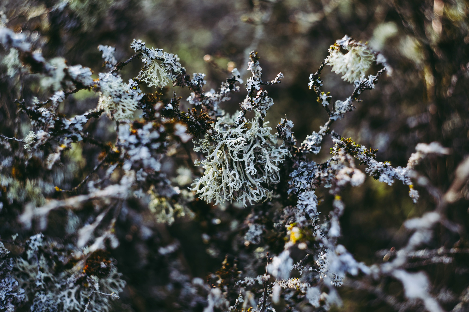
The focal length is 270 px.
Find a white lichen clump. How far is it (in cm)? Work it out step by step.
Pixel: (239, 162)
Edge pixels: (203, 198), (270, 129)
Apparent span = sqrt((270 - 203)^2 + (198 - 129)^2) = 96 px
Real span: about 5.1 cm
Distance = focal length * real span / apparent span = 270 * 5.1 / 96 = 14.3 cm
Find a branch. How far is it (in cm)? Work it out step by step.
Pixel: (86, 177)
Edge pixels: (61, 192), (109, 154)
Apparent span = sqrt((109 - 61)^2 + (192 - 154)^2) = 61 px
Real span: about 3.4 cm
Distance = focal length * real span / apparent span = 270 * 3.4 / 61 = 15.0 cm
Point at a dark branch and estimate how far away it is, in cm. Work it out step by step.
Pixel: (124, 63)
Edge pixels: (110, 72), (139, 53)
Apparent span = sqrt((139 - 110)^2 + (72 - 53)^2) = 35 px
Real span: about 1.8 cm
Distance = focal length * real span / apparent span = 270 * 1.8 / 35 = 13.9 cm
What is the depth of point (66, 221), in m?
0.213
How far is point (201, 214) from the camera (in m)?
0.188
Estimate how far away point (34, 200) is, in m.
0.198
